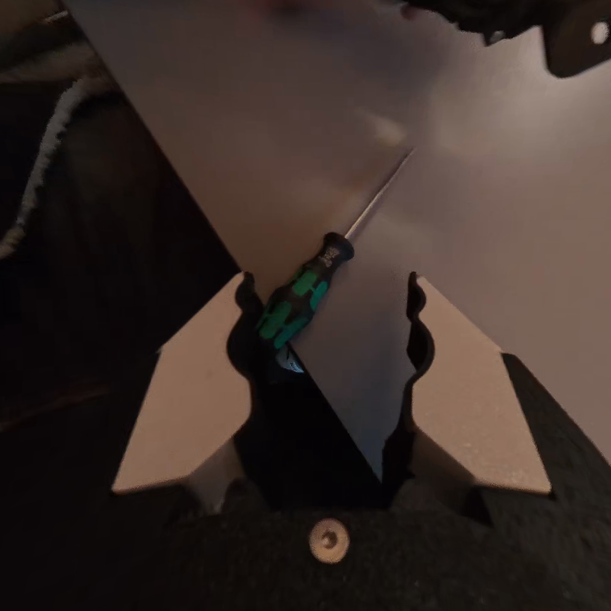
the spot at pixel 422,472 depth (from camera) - 68 millimetres
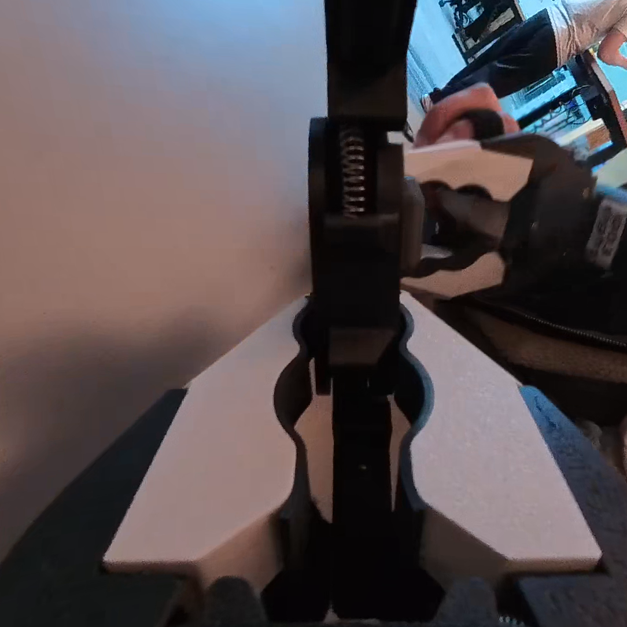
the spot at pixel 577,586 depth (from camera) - 55 millimetres
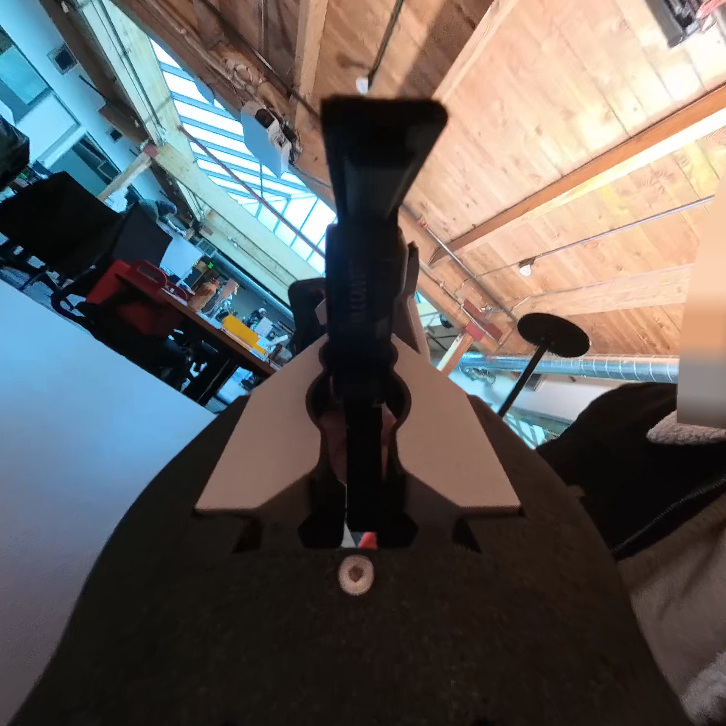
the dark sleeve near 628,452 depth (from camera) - 332 millimetres
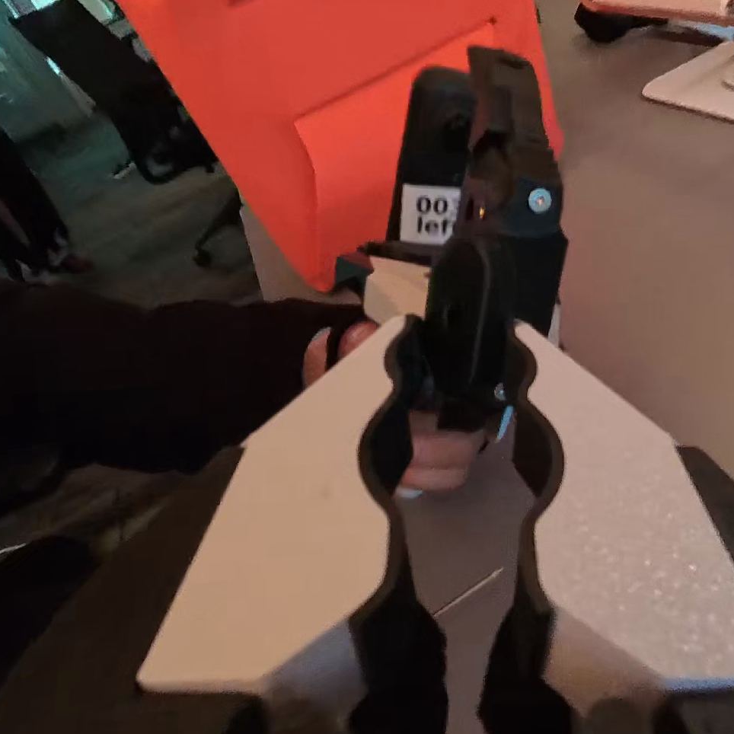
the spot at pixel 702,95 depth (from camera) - 571 millimetres
